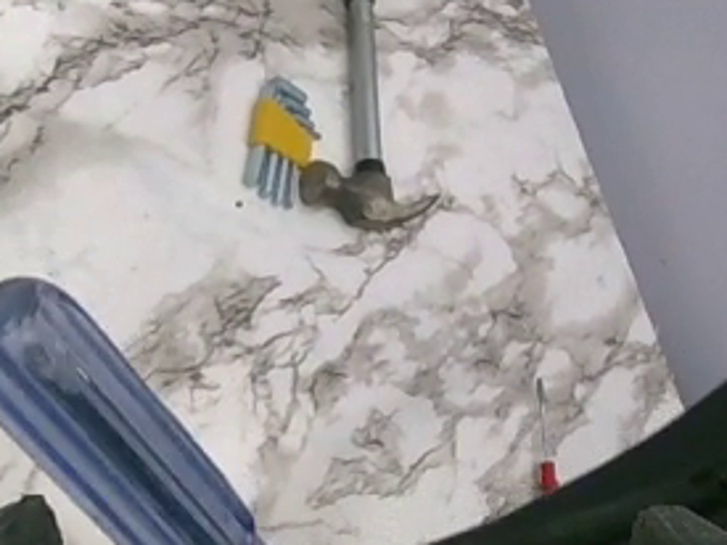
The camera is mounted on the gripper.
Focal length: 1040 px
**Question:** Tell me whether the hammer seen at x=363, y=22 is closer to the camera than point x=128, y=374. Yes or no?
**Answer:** No.

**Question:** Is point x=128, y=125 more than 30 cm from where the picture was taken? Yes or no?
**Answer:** Yes.

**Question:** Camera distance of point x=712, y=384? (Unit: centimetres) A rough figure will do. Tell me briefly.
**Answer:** The range from the camera to point x=712, y=384 is 70 cm.

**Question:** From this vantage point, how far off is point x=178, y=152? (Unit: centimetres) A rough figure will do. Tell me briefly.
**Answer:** The camera is separated from point x=178, y=152 by 45 cm.

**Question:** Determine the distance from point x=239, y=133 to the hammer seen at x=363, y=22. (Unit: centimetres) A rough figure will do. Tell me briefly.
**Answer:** The distance of point x=239, y=133 from the hammer seen at x=363, y=22 is about 11 cm.

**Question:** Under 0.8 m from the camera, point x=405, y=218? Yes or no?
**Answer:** Yes.

